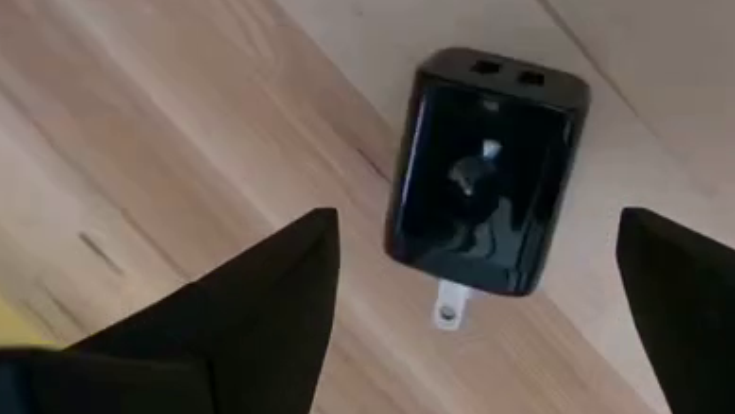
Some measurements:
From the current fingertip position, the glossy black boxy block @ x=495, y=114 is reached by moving 0.1 in to the right, 0.9 in up and 0.1 in forward.
